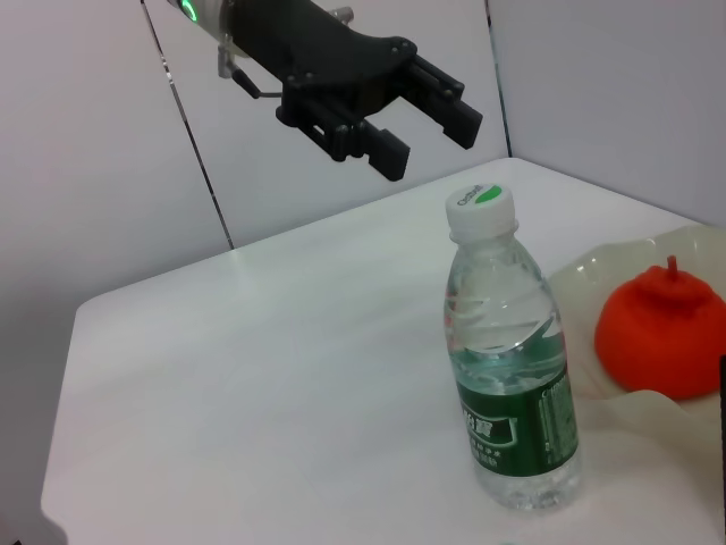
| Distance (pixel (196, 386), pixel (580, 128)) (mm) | 493 |
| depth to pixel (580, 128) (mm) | 767 |
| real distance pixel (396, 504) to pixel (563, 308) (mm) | 176 |
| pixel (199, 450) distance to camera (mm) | 506 |
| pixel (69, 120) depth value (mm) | 770 |
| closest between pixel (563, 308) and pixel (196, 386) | pixel (563, 308) |
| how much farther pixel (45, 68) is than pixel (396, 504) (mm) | 335 |
